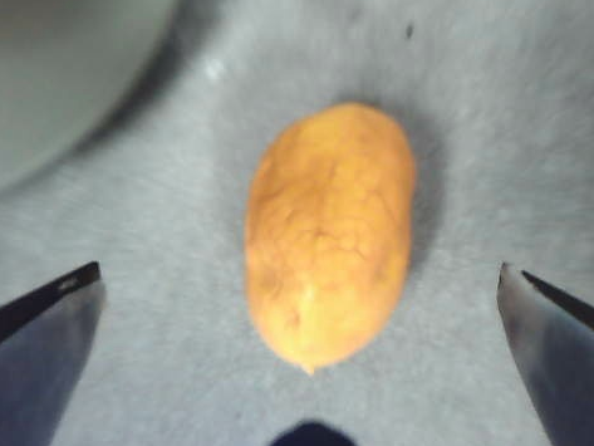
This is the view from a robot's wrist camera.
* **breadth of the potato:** 2.2 in
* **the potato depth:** 7.0 in
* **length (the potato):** 3.5 in
